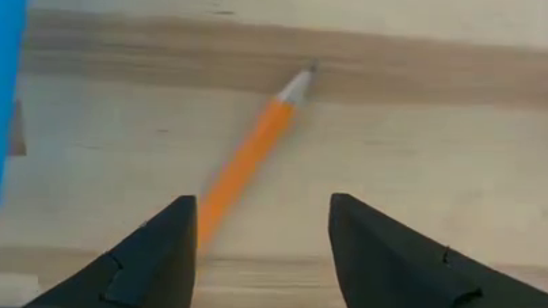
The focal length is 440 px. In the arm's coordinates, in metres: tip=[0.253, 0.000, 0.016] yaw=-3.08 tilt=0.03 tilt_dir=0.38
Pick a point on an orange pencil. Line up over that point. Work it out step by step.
Orange pencil: pixel (251, 155)
Where the gripper would land: (268, 171)
Gap right in the image ≈ -0.005 m
Gap up in the image ≈ 0.005 m
Image right, in the arm's axes = (cos(yaw), sin(yaw)) = (cos(-3.08), sin(-3.08)) = (-0.998, -0.062)
Image up, in the arm's axes = (-sin(yaw), cos(yaw)) = (0.062, -0.998)
Move = gap right × image right + gap up × image up = -0.005 × (-0.998, -0.062) + 0.005 × (0.062, -0.998) = (0.005, -0.005) m
New position = tip + move = (0.253, 0.000) + (0.005, -0.005) = (0.258, -0.005) m
Distance to move = √(0.005² + (-0.005)²) = 0.007 m
Lined up already (within 0.02 m)? 0.007 < 0.02, so yes
